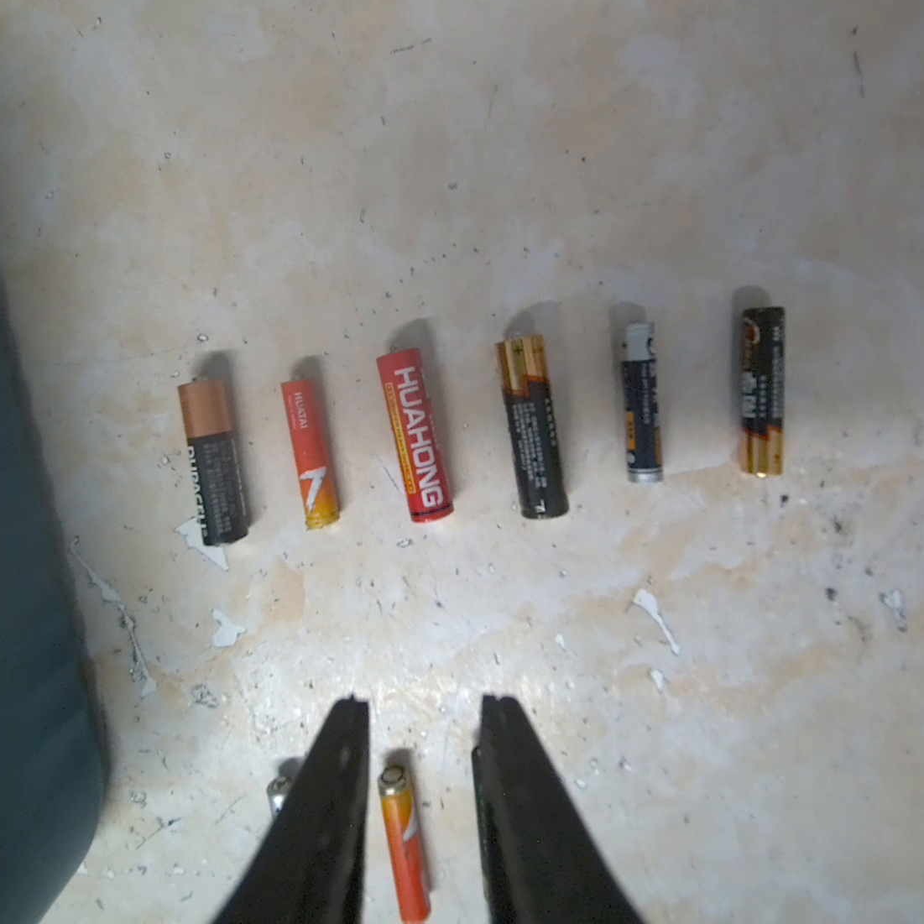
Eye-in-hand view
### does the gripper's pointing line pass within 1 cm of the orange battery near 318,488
No

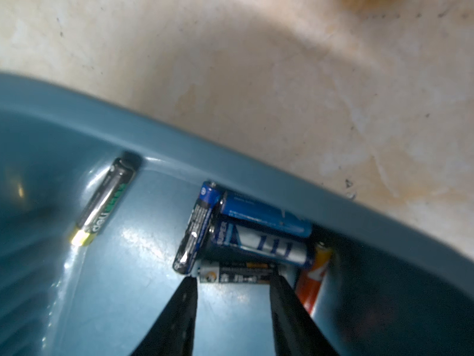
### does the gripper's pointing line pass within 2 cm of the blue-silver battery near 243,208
No

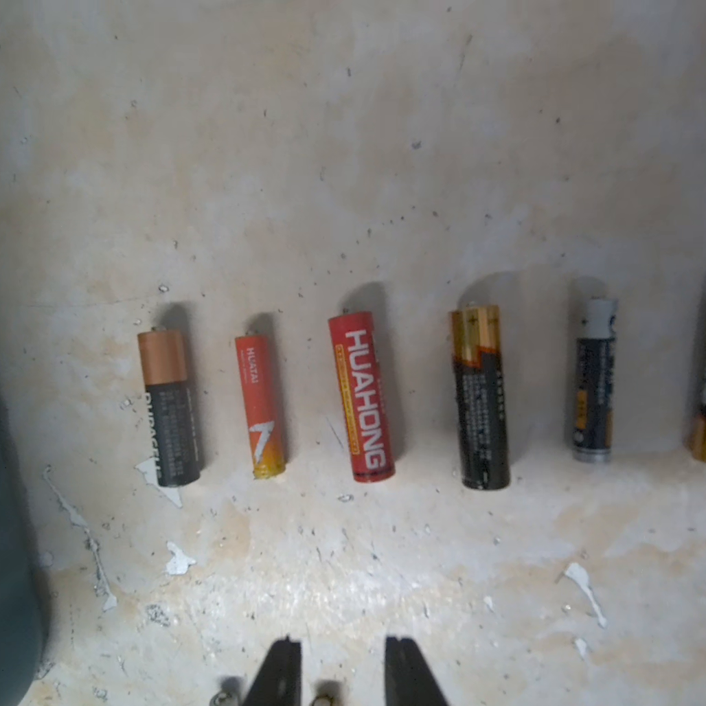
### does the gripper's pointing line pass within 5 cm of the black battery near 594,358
No

